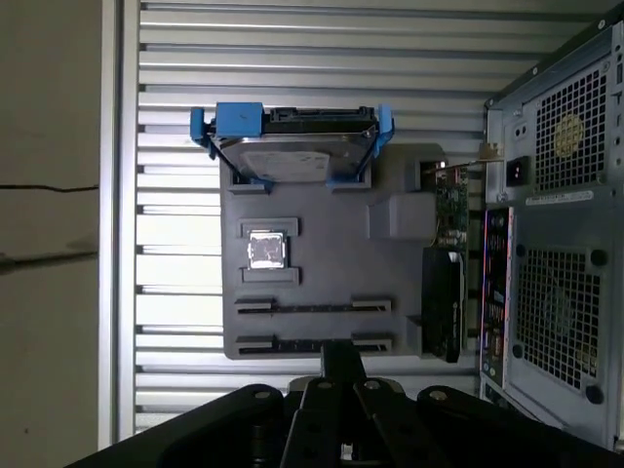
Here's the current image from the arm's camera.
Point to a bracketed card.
(444, 293)

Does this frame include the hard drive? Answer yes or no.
yes

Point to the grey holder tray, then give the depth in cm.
(322, 219), 37.1 centimetres

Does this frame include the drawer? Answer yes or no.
no

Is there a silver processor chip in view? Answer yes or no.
yes

